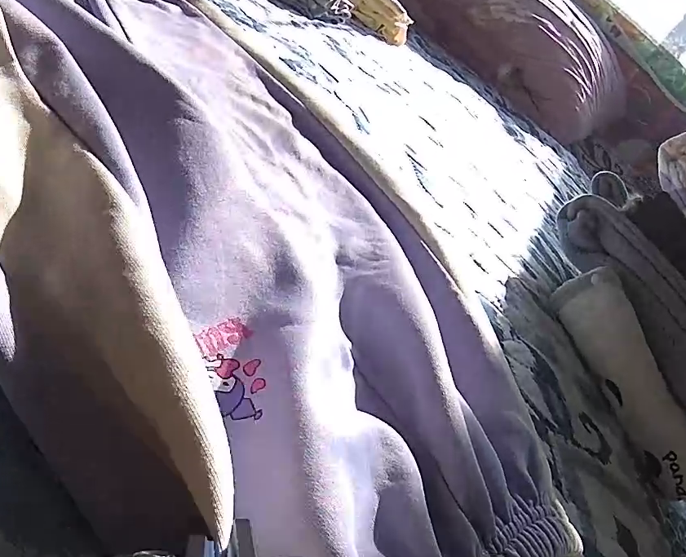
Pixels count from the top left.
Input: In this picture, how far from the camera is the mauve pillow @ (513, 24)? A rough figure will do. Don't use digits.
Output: One hundred twenty-four centimetres
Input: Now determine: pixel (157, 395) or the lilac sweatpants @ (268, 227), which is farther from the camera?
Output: The lilac sweatpants @ (268, 227)
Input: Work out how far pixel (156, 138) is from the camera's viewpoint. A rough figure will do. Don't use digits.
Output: Twenty-seven centimetres
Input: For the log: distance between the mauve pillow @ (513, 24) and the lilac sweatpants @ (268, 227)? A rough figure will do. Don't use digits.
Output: One hundred nineteen centimetres
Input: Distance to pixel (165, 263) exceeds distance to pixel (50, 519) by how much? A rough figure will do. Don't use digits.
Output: Nine centimetres
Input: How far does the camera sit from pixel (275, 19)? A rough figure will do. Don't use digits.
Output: Sixty-six centimetres
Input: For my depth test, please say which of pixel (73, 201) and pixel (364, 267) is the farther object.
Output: Pixel (364, 267)
